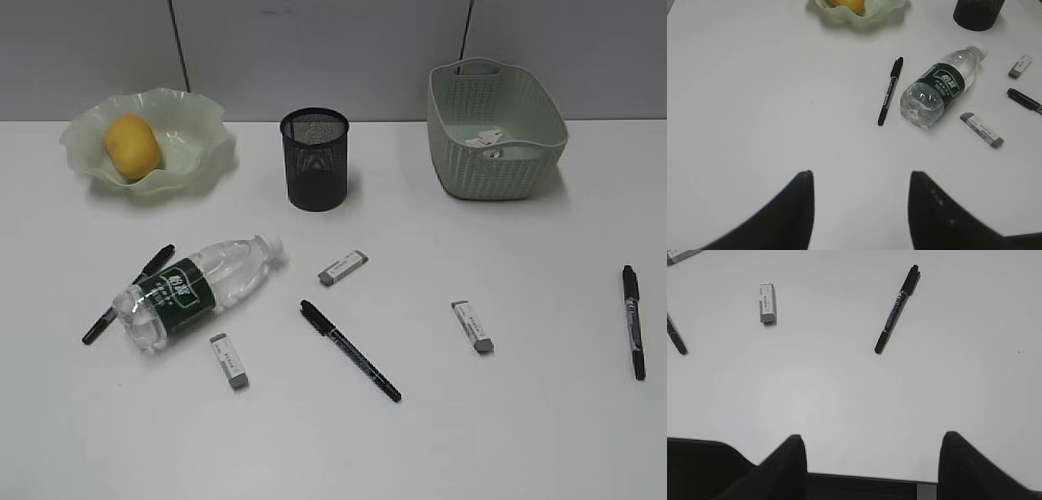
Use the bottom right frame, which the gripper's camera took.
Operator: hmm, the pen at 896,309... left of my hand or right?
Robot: Right, that's it.
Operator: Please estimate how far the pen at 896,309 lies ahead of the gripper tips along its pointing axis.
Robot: Around 29.1 cm forward.
